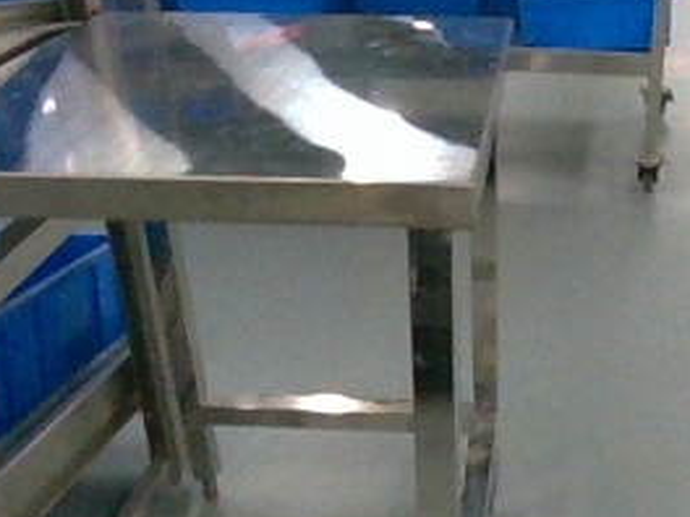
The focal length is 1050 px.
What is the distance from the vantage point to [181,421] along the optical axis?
1.688m

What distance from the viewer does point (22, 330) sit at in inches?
58.99

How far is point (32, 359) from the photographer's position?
60.30 inches

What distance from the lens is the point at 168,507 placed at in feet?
5.755

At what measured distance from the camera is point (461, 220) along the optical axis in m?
0.833

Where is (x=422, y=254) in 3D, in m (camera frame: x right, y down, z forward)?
(0.063, -0.002, 0.853)

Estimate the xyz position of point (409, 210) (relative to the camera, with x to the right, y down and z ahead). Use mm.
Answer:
(51, -36, 831)

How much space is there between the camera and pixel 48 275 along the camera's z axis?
176.1 centimetres

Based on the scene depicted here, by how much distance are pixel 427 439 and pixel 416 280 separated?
159 millimetres

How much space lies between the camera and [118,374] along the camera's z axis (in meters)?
1.654

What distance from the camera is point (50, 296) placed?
157.9cm

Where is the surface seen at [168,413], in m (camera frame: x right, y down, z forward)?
(-0.276, 0.250, 1.692)

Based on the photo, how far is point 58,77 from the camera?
1.171m
